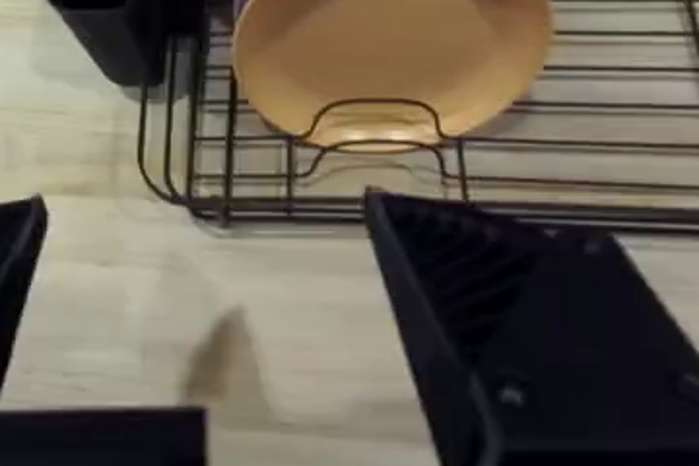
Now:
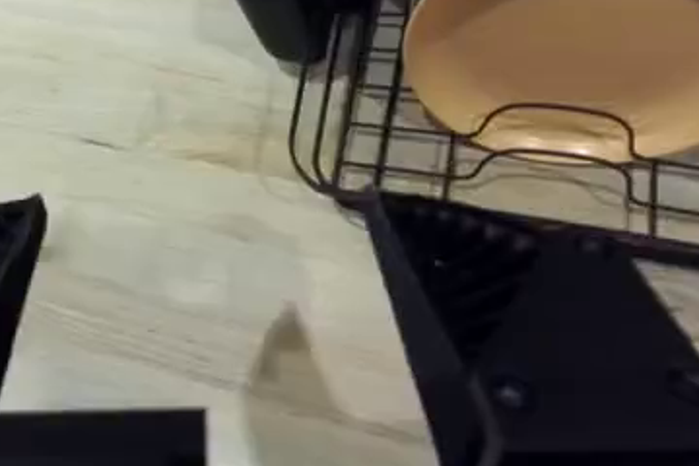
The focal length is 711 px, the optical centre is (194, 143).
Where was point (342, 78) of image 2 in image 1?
[183, 98]
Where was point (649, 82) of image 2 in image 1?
[443, 70]
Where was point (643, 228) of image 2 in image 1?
[459, 199]
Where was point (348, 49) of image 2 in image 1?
[185, 70]
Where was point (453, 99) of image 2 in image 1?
[284, 104]
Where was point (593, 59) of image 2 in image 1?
[395, 54]
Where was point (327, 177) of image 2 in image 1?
[180, 192]
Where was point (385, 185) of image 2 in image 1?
[235, 192]
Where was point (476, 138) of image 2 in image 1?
[309, 138]
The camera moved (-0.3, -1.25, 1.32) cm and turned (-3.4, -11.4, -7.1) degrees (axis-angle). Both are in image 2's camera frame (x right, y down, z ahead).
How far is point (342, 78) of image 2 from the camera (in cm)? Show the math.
Same point in image 1: (183, 98)
Lens distortion: small
Corrected for the turn = (183, 98) rotated by (3.4, 11.4, 7.1) degrees = (334, 62)
Parallax in y = 62 - 78 = -16 px
Pixels from centre = 62 - 143 = -81 px
Depth = (focal length * move down - pixels from centre * move ahead) / parallax = (711 * (-1.25) - (-81) * 1.32) / (-16) = (-888.75 - (-106.92)) / (-16) = -781.83 / (-16) = 48.9 cm
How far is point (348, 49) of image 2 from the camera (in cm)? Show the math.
Same point in image 1: (185, 70)
Lens distortion: small
Corrected for the turn = (185, 70) rotated by (3.4, 11.4, 7.1) degrees = (340, 34)
Parallax in y = 34 - 49 = -15 px
Pixels from centre = 34 - 143 = -109 px
Depth = (focal length * move down - pixels from centre * move ahead) / parallax = (711 * (-1.25) - (-109) * 1.32) / (-15) = (-888.75 - (-143.88)) / (-15) = -744.87 / (-15) = 49.7 cm
